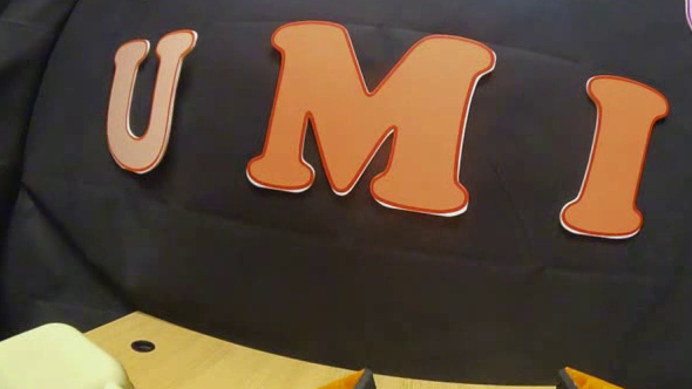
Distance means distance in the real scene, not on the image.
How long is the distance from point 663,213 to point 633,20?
391 millimetres

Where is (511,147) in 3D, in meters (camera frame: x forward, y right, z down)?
(0.505, 0.237, -0.081)

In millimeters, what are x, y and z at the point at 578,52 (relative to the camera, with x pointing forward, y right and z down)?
(468, 342, -264)

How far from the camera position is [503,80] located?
499 mm

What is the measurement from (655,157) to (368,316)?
570mm

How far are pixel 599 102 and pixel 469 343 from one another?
0.508 metres

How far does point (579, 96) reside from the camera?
1.557ft

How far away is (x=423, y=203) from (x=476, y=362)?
1.135ft

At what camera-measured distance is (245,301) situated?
0.662 metres

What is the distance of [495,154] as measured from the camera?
511 mm

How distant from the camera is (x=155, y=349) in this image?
633 mm

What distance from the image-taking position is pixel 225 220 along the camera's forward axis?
2.082 feet

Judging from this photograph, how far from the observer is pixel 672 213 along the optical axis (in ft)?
1.474

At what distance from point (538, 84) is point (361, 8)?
1.028 ft

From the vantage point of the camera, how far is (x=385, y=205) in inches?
21.92

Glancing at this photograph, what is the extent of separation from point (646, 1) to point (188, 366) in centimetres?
112.1

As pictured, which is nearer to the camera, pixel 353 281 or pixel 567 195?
pixel 567 195

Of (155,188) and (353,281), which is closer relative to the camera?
(353,281)

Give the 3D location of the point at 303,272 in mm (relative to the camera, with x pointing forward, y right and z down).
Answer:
(617, -76, 144)

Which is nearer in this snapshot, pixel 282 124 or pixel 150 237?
pixel 282 124

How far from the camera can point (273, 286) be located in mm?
638
